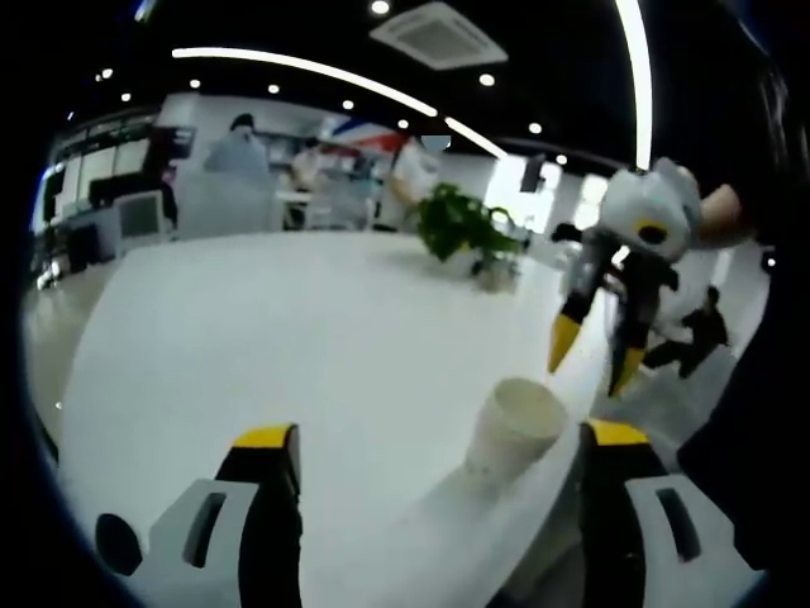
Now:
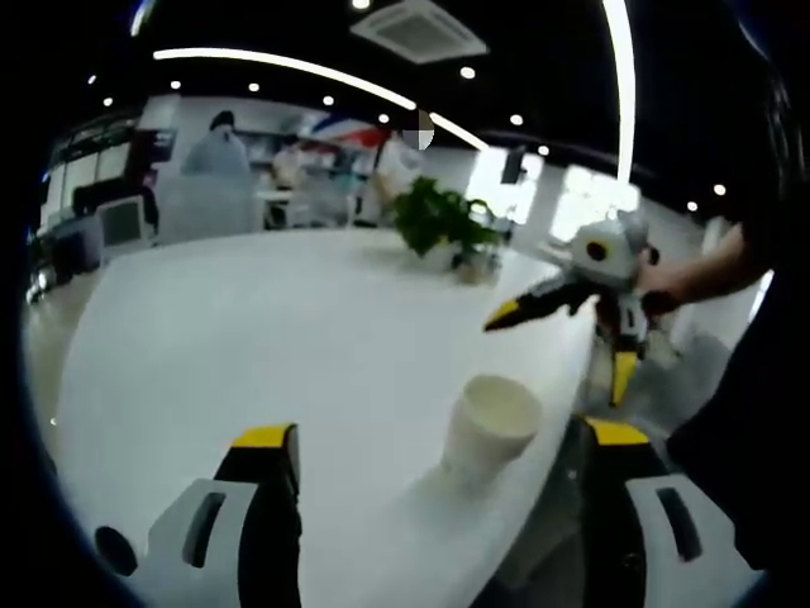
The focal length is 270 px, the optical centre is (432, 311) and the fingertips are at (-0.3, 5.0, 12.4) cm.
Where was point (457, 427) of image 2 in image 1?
[483, 429]
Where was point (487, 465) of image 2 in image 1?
[511, 466]
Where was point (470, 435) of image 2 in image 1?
[497, 436]
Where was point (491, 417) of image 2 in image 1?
[519, 418]
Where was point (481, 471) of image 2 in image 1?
[504, 473]
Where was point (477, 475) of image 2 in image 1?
[501, 476]
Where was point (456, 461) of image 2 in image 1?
[479, 463]
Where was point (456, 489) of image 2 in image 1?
[478, 490]
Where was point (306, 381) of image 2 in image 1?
[321, 382]
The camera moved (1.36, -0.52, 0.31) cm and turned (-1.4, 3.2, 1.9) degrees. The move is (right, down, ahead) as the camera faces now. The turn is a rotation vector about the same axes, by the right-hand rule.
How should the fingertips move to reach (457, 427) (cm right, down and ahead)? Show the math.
Same point in image 1: (483, 429)
Lens distortion: too large to triangulate
Depth: about 20.5 cm
Right of the camera: about 2.0 cm
Down from the camera: about 9.4 cm
Offset = (right, down, depth) - fingertips = (2.0, 9.4, 20.5) - (-0.3, 5.0, 12.4) = (2.3, 4.4, 8.1) cm
Is that point where the fingertips would close? no
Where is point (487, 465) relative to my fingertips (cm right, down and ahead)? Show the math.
Same point in image 1: (511, 466)
Lens distortion: too large to triangulate
Depth: about 19.6 cm
Right of the camera: about 4.6 cm
Down from the camera: about 12.8 cm
Offset = (right, down, depth) - fingertips = (4.6, 12.8, 19.6) - (-0.3, 5.0, 12.4) = (4.9, 7.8, 7.2) cm
Is that point where the fingertips would close? no
